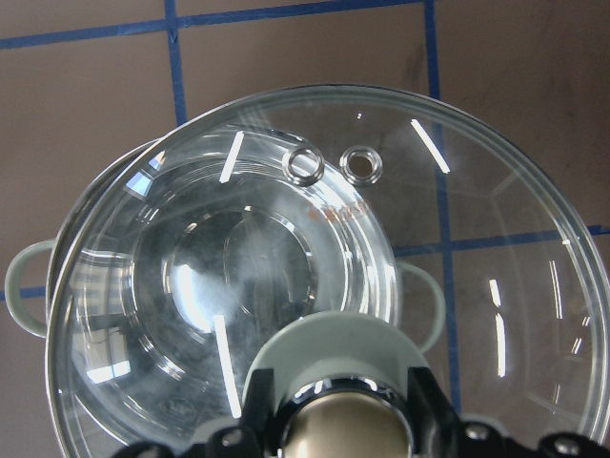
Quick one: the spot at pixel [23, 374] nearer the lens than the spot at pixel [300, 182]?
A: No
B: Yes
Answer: A
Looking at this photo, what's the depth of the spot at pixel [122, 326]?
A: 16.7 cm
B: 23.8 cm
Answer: B
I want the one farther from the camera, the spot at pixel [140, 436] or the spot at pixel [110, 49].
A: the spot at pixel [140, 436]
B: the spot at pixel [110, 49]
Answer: B
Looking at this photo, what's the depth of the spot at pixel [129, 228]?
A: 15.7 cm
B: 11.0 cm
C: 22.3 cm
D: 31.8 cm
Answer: C
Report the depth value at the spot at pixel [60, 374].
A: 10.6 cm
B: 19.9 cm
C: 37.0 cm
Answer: B
